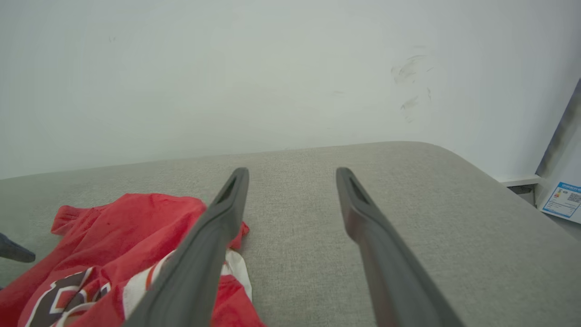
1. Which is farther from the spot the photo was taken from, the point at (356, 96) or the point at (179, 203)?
It's the point at (356, 96).
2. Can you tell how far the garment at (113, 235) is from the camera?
It's 9.3in away.
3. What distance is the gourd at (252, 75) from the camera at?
I don't see a gourd.
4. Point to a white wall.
(272, 68)
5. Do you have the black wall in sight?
no
